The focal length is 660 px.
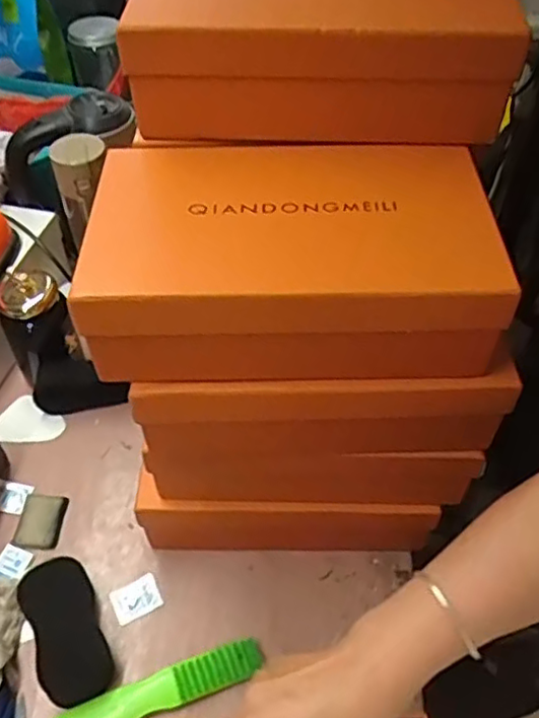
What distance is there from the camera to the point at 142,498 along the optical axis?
0.627 meters

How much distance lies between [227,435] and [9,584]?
11.55 inches

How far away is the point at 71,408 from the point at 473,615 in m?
0.545

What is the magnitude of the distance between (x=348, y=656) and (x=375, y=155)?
0.363m

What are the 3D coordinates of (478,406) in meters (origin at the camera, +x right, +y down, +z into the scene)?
(0.158, 0.035, 0.496)

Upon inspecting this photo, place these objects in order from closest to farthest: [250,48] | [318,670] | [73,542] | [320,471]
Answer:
[318,670], [250,48], [320,471], [73,542]

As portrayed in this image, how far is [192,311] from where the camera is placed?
16.54 inches

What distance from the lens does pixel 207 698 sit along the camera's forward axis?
1.951 ft

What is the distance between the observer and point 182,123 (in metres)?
0.514

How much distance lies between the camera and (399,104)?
498mm

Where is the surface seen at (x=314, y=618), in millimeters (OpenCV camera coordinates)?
(44, 255, 651)

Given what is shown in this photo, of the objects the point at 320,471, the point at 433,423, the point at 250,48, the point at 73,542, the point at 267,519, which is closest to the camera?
the point at 250,48

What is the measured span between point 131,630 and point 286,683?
0.294m

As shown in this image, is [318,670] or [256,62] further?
[256,62]

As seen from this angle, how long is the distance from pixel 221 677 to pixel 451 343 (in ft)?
1.243

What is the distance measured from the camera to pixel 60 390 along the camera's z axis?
0.786 meters

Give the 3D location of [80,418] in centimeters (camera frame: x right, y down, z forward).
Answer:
(-22.8, 7.1, 79.1)

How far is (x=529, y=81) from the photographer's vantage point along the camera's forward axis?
30.81 inches

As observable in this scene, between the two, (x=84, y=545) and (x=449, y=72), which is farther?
(x=84, y=545)

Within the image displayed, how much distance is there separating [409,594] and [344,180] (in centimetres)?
32.9

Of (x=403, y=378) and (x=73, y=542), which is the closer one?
(x=403, y=378)

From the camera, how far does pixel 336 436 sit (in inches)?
20.94

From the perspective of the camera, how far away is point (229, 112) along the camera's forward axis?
506mm
